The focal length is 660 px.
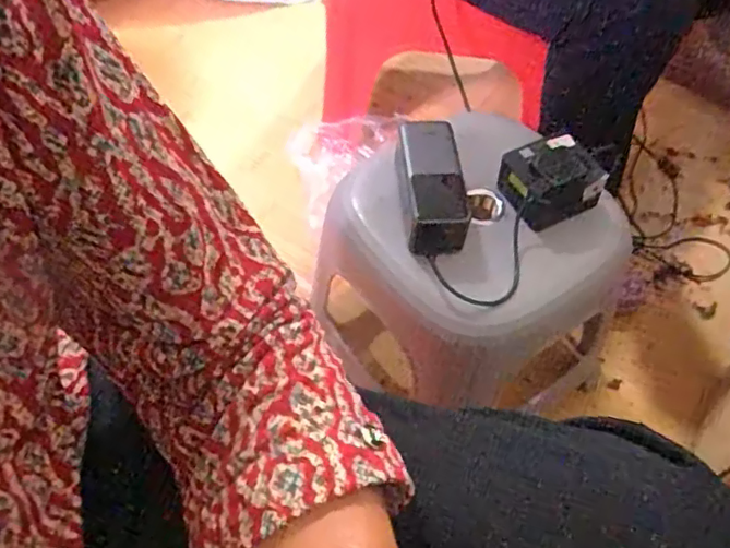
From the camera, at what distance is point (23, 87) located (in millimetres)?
214

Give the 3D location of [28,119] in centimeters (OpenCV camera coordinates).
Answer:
(-11.2, -5.1, 22.0)

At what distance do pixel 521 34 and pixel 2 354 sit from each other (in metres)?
0.763

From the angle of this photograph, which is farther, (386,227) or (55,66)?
(386,227)

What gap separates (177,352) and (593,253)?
1.532ft

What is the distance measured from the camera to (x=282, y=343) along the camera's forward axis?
30.7cm

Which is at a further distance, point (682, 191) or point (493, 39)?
point (682, 191)

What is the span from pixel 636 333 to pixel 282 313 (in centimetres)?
77.4

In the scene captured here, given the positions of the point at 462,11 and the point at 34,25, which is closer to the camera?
the point at 34,25

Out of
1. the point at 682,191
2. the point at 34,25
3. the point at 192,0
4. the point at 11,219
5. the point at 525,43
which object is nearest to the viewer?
the point at 34,25

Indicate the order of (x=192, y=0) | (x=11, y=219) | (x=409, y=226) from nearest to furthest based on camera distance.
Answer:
(x=11, y=219)
(x=409, y=226)
(x=192, y=0)

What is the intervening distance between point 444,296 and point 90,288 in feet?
1.191

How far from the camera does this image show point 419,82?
1.299 metres

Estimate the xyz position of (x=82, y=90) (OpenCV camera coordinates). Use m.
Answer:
(-0.097, -0.063, 0.226)

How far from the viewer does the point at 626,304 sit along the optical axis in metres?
0.937

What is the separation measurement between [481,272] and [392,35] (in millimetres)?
596

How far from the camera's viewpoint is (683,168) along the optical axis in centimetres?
115.6

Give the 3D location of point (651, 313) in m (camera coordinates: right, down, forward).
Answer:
(0.430, 0.060, 0.989)

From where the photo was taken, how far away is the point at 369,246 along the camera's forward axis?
2.108 ft

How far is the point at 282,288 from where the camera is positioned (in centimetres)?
32.3

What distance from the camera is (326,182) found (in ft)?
3.453

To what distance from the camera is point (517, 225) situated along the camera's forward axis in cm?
64.6

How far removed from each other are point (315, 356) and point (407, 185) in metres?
0.348
